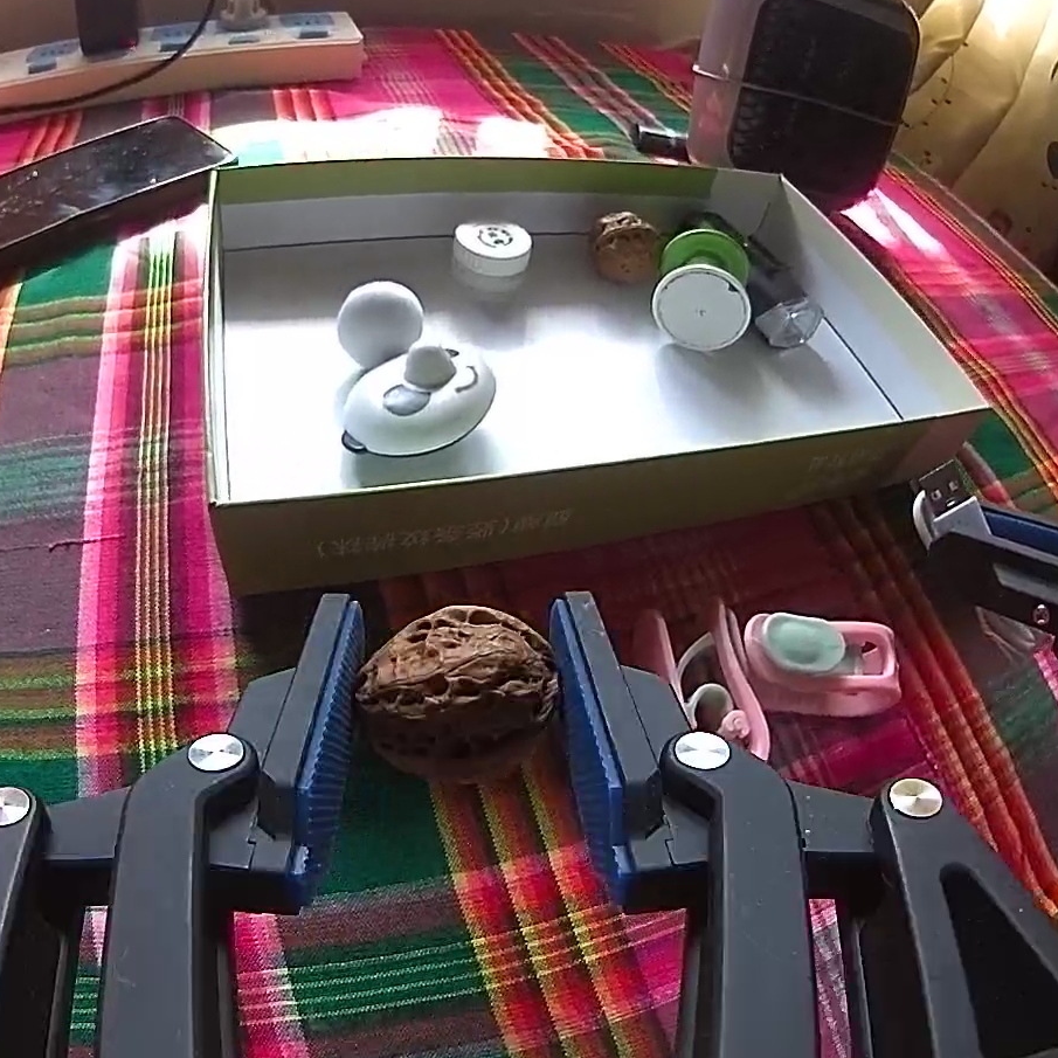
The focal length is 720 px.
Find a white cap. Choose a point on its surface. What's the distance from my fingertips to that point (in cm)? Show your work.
Where the fingertips would meet: pixel (452, 617), depth ≈ 13.1 cm
White cap: pixel (491, 248), depth ≈ 23.8 cm
Forward = object depth - fingertip depth = 23.8 - 13.1 = 10.7 cm
Right of the fingertips ≈ 1.3 cm
Down from the fingertips ≈ -9.6 cm
Total distance = sqrt(forward^2 + right^2 + down^2) = sqrt(10.7^2 + 1.3^2 + (-9.6)^2) = 14.4 cm
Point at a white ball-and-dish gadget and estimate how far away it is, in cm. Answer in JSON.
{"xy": [415, 396], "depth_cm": 18.1}
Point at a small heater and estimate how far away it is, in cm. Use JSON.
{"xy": [807, 85], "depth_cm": 29.2}
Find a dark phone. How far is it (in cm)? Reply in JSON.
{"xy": [43, 202], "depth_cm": 25.4}
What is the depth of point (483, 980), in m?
0.111
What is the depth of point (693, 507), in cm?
17.9
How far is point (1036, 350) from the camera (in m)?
0.299
